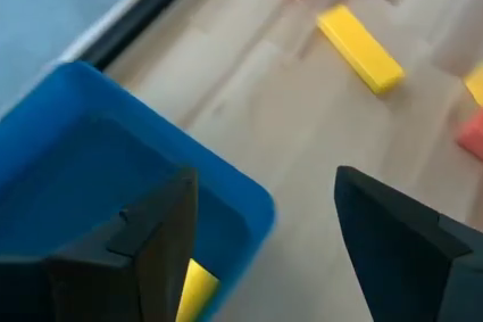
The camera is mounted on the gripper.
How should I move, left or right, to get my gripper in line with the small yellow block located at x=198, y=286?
I'd say left.
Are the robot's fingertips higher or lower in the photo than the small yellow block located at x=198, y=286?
The robot's fingertips are higher in the photo.
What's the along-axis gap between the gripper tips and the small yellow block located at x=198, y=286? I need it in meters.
Something like 0.089 meters.
